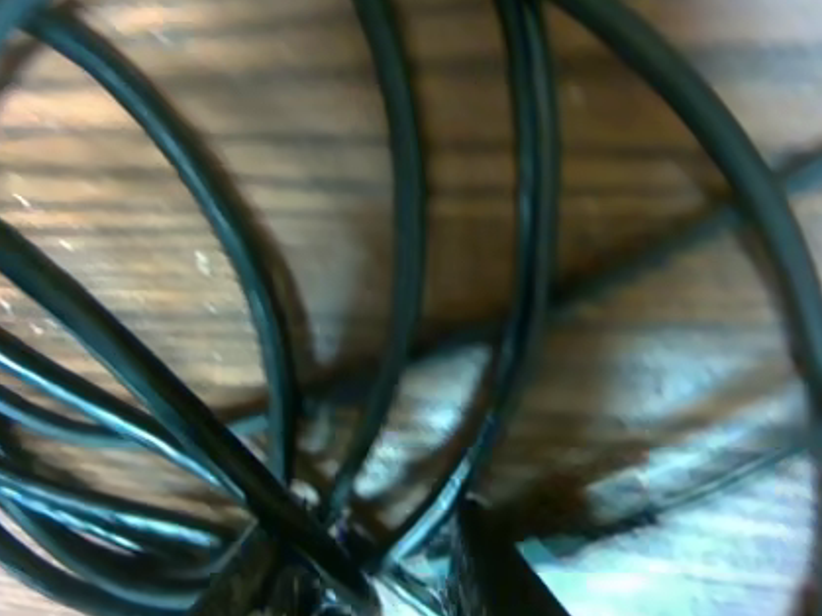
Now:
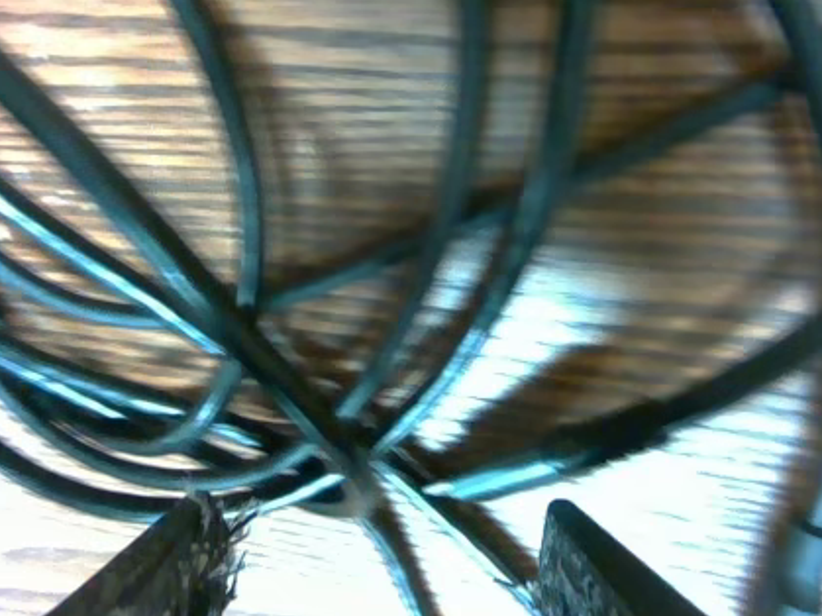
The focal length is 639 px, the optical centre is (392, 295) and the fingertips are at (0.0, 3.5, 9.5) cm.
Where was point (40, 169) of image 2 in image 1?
[20, 304]
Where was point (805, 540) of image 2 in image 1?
out of view
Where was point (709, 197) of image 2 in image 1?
[685, 318]
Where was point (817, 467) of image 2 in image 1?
[821, 573]
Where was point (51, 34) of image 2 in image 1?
[38, 183]
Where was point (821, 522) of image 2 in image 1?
out of view
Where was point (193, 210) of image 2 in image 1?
[174, 340]
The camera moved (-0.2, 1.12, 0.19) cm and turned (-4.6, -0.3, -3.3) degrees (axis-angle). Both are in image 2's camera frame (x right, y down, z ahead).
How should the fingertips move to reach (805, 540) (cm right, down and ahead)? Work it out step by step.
Same point in image 1: out of view, so can't triangulate
Depth by eye ≈ 9.9 cm
Right of the camera = (x - centre x) · depth / focal length = (805 - 392) · 9.9 / 639 = 6.4 cm
Down from the camera = (y - centre y) · depth / focal length = (540 - 295) · 9.9 / 639 = 3.8 cm
Offset = (right, down, depth) - fingertips = (6.4, 3.8, 9.9) - (0.0, 3.5, 9.5) = (6.4, 0.3, 0.4) cm
Would the fingertips close on that exact spot? no
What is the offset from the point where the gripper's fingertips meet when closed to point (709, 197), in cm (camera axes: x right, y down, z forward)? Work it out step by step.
Same point in image 1: (685, 318)
Lens distortion: small
Corrected for the turn = (685, 318) rotated by (4.6, 0.3, 3.3) degrees = (689, 284)
Disparity in y = 284 - 197 = 87 px
Pixels from centre = 284 - 295 = -11 px
Depth = (focal length · move down - pixels from centre · move ahead) / disparity = (639 · 1.12 - (-11) · 0.19) / 87 = (715.68 - (-2.09)) / 87 = 717.77 / 87 = 8.3 cm
Right of the camera = (x - centre x) · depth / focal length = (709 - 392) · 8.3 / 639 = 4.1 cm
Down from the camera = (y - centre y) · depth / focal length = (197 - 295) · 8.3 / 639 = -1.3 cm
Offset = (right, down, depth) - fingertips = (4.1, -1.3, 8.3) - (0.0, 3.5, 9.5) = (4.1, -4.8, -1.2) cm
Would the fingertips close on that exact spot? no
